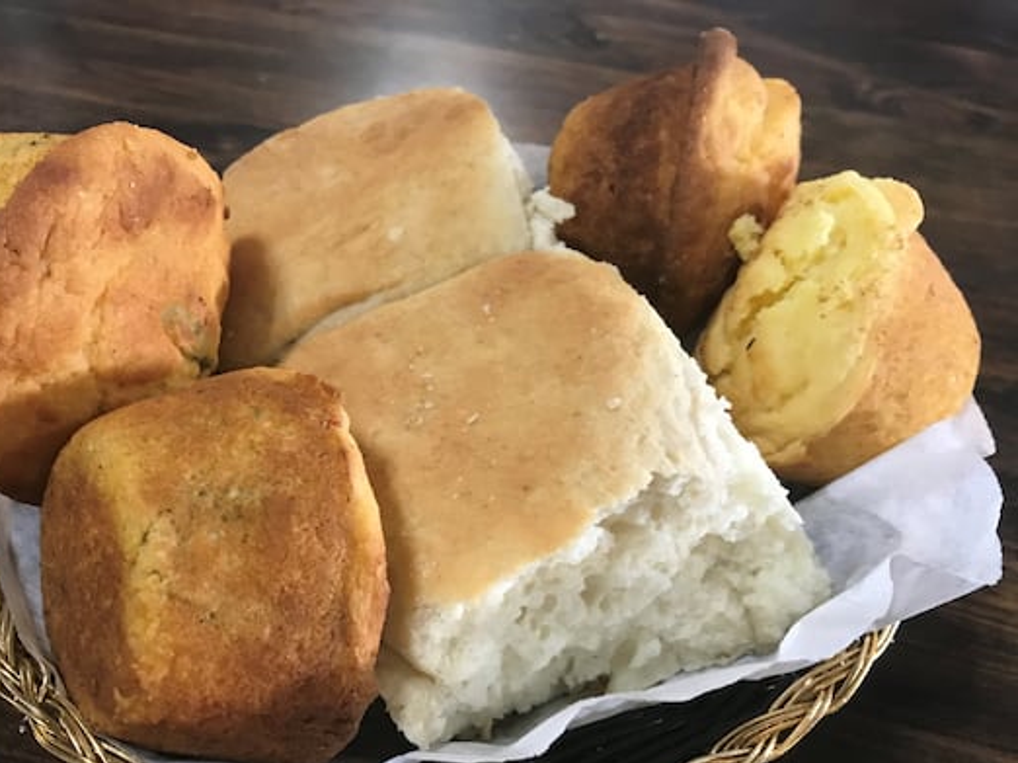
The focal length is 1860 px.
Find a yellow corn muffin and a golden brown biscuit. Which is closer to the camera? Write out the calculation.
Yellow corn muffin: pixel (841, 330), depth ~ 37.7 cm
Golden brown biscuit: pixel (217, 572), depth ~ 33.2 cm
Comparison: 33.2 < 37.7
Closer to the camera: golden brown biscuit
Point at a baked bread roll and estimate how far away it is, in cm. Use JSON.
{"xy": [554, 496], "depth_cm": 34.7}
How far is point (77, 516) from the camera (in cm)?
35.1
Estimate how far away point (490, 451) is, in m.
0.356
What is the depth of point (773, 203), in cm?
40.6
